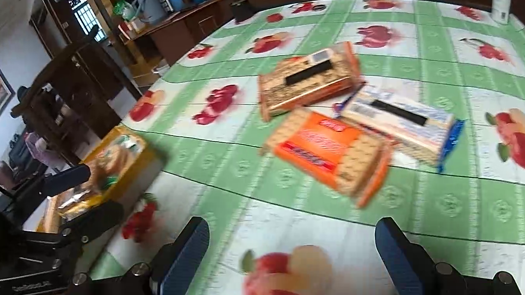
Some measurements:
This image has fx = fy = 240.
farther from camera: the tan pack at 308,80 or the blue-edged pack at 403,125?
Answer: The tan pack.
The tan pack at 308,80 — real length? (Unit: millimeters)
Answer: Approximately 123mm.
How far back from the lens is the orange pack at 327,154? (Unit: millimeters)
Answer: Approximately 199mm.
